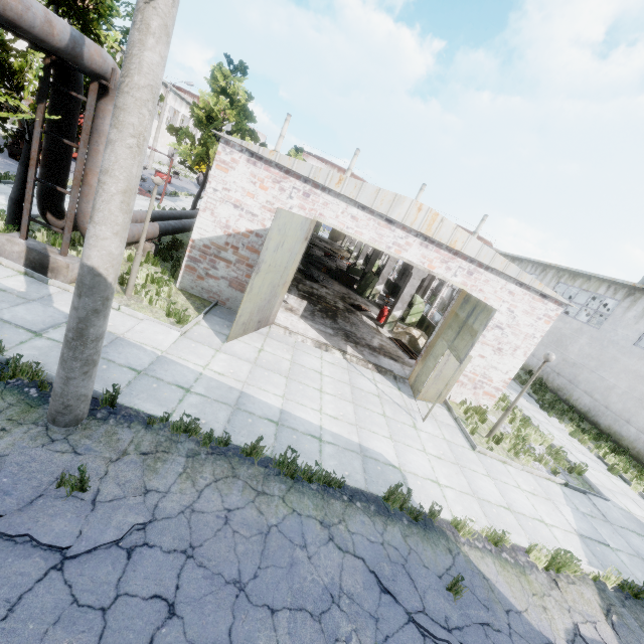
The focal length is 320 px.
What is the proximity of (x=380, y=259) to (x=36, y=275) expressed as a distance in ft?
114

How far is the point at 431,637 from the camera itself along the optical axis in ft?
14.3

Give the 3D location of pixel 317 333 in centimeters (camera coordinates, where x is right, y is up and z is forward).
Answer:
(-18, -45, 1256)

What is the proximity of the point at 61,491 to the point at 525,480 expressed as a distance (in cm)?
1090

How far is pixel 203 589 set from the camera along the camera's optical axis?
3.76 metres

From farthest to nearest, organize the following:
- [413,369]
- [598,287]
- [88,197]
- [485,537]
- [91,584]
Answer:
[598,287] > [413,369] > [88,197] > [485,537] > [91,584]

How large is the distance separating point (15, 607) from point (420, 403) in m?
10.2

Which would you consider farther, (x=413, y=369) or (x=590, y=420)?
(x=590, y=420)

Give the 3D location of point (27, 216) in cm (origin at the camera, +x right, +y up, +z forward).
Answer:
(-727, 260, 796)

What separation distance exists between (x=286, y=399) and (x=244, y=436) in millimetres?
1806

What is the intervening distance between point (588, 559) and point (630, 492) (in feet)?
23.5

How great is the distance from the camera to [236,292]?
1112 centimetres

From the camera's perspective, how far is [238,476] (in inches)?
210

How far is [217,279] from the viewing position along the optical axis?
432 inches

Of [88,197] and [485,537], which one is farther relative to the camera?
[88,197]

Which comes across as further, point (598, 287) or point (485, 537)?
point (598, 287)

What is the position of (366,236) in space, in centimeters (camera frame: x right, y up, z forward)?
(146, 277, 1049)

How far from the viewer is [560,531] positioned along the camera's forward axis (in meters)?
7.82

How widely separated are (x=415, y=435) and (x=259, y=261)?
6.35 meters

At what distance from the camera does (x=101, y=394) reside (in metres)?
5.48

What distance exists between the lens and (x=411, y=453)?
8.09 m

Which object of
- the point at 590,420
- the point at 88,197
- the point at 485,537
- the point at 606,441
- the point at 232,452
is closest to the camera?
the point at 232,452

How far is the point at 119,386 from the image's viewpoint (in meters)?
5.53
